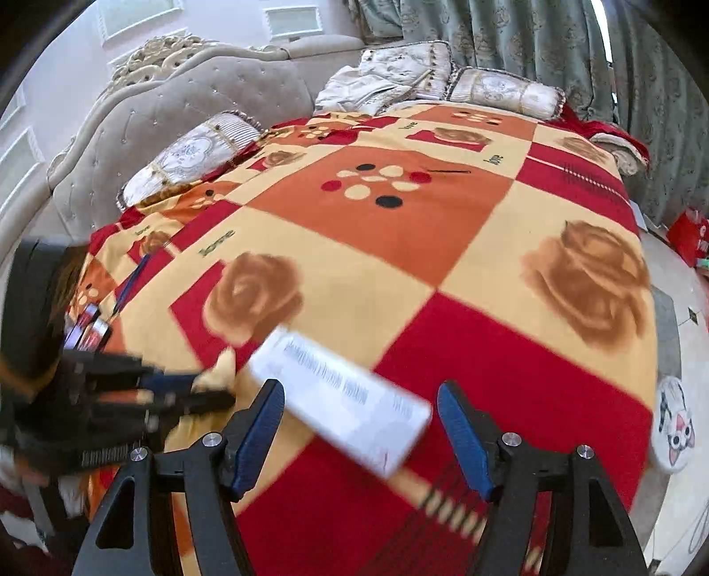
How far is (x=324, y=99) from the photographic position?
1165 millimetres

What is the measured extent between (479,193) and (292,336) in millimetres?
283

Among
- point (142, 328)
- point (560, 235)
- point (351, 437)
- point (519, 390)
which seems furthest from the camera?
point (142, 328)

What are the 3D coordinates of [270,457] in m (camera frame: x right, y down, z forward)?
(-0.055, 0.091, 0.153)

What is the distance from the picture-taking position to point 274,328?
0.22m

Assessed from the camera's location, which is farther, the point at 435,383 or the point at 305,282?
the point at 305,282

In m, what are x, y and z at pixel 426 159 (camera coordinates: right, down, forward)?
(0.112, -0.250, 0.379)

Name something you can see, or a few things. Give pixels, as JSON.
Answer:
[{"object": "cat-face stool", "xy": [673, 425]}]

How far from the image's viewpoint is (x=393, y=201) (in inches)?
12.05

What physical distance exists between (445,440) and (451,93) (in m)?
1.73

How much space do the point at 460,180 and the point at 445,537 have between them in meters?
0.39

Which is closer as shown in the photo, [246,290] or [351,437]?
[351,437]

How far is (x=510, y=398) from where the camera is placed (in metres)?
0.15

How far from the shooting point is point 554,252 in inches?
8.57

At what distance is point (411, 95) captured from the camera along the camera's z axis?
1182 millimetres

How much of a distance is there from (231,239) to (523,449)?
0.37 meters

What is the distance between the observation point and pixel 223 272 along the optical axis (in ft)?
0.94

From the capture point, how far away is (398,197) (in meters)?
0.31
